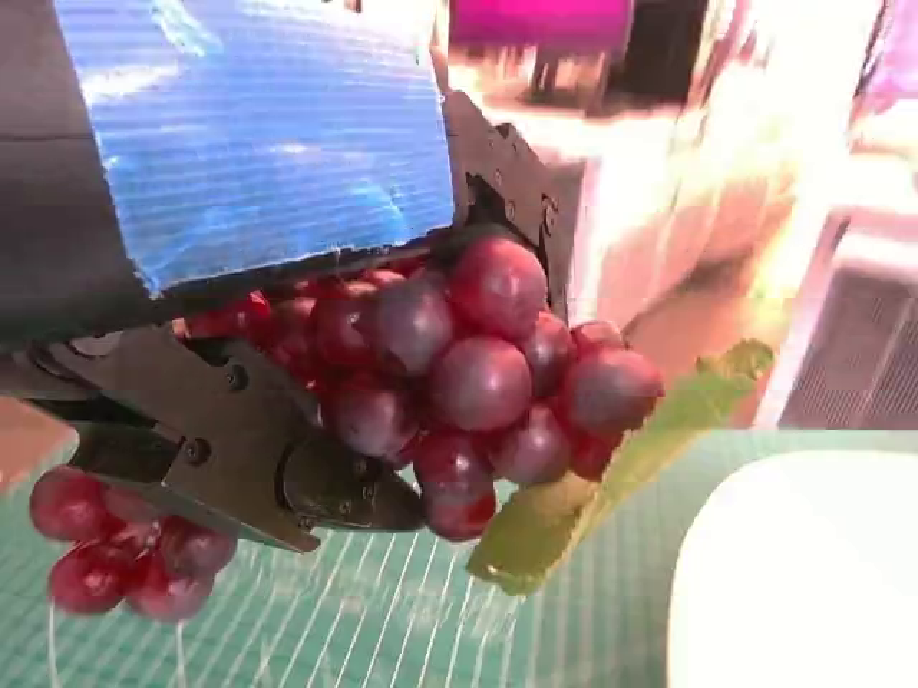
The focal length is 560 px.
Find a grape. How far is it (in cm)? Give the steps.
Pixel: (459, 366)
Opposite edges: (429, 384), (531, 384)
Apparent size = 531 - 429 = 102 px
Physical size ~ 2.0 cm
Depth = focal length * physical size / apparent size = 560 * 2.0 / 102 = 11.0 cm
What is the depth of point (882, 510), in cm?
24.8
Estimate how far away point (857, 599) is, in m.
0.25
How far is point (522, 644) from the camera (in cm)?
22.9
